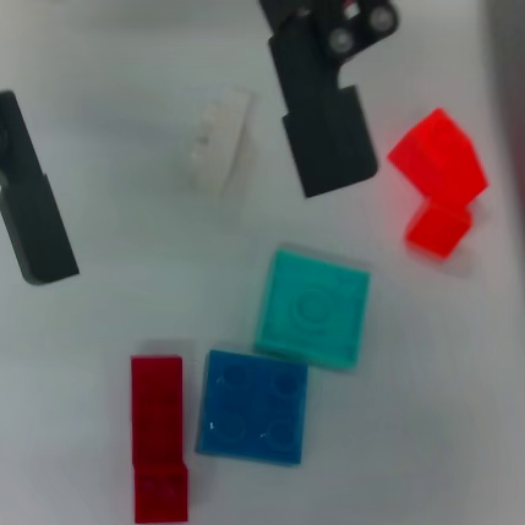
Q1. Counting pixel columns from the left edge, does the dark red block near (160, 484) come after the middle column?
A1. no

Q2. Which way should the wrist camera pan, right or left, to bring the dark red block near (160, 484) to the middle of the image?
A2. left

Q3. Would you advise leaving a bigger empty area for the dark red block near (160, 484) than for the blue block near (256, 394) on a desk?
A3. no

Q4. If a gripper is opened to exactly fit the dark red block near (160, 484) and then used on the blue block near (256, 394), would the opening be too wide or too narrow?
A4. too narrow

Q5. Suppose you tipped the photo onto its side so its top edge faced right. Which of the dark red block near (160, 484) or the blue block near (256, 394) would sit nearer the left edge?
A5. the dark red block

